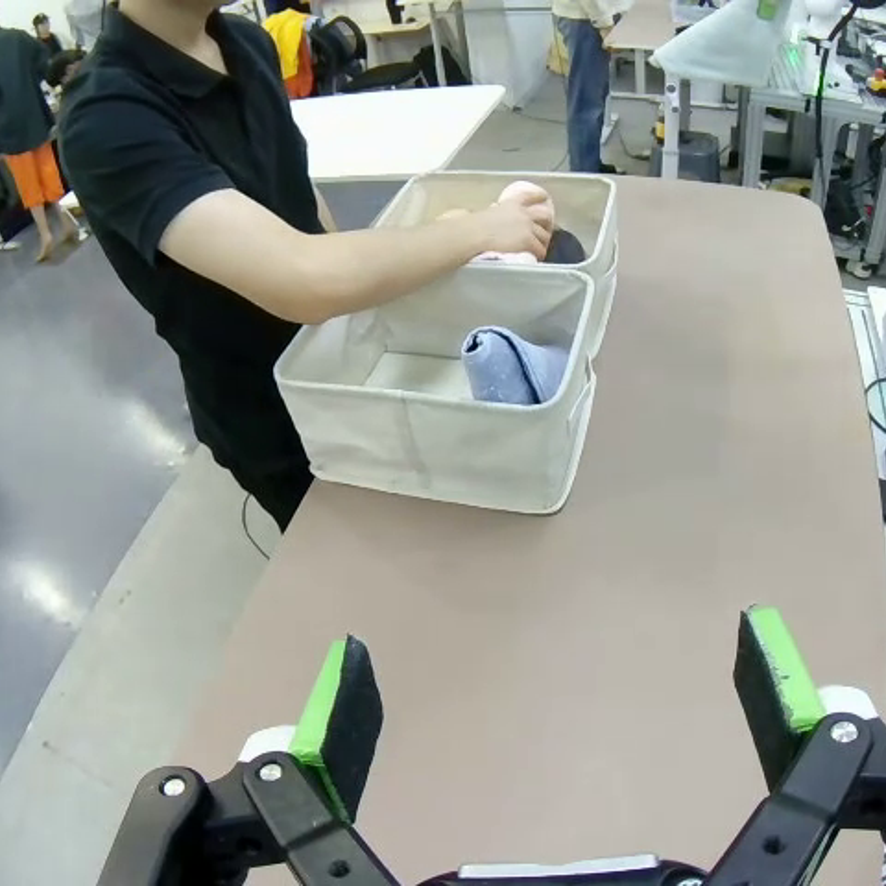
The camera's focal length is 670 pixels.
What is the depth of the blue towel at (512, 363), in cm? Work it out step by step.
Real size ≈ 5.9 cm
Opposite edges: (503, 402), (519, 336)
Size in the image = sqrt((519 - 503)^2 + (402 - 336)^2) = 68 px
Depth = focal length * real size / size in the image = 670 * 5.9 / 68 = 58.1 cm
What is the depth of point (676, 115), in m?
2.144
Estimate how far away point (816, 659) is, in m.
0.508
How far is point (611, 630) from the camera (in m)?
0.556
